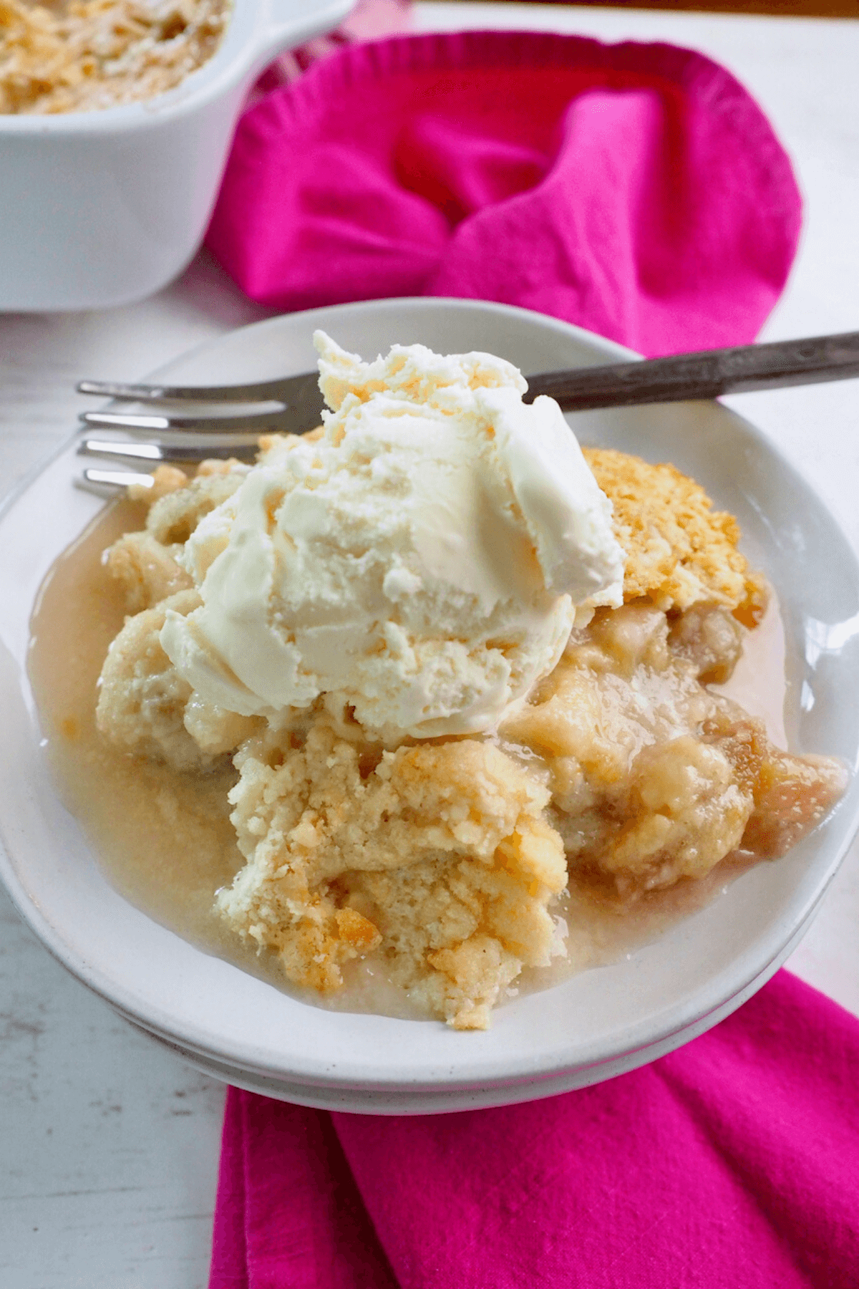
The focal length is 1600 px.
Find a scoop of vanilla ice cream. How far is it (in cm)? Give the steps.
Location: (401, 552)
Opposite edges: (180, 672), (578, 451)
Size in the image = √((578 − 180)² + (672 − 451)²) = 455 px
True size ≈ 7.8 cm
Distance from the camera = focal length × true size / size in the image = 1600 × 7.8 / 455 = 27.4 cm
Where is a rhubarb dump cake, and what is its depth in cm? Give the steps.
Location: (417, 697)
Opposite edges: (38, 678), (836, 762)
Size in the image = √((836 − 38)² + (762 − 678)²) = 802 px
True size ≈ 14.8 cm
Distance from the camera = focal length × true size / size in the image = 1600 × 14.8 / 802 = 29.5 cm
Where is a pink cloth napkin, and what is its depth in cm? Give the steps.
Location: (517, 186)
Opposite edges: (228, 165), (800, 206)
Size in the image = √((800 − 228)² + (206 − 165)²) = 573 px
True size ≈ 14.9 cm
Distance from the camera = focal length × true size / size in the image = 1600 × 14.9 / 573 = 41.6 cm
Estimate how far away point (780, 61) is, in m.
0.484
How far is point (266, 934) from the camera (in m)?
0.294
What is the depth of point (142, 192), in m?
0.355
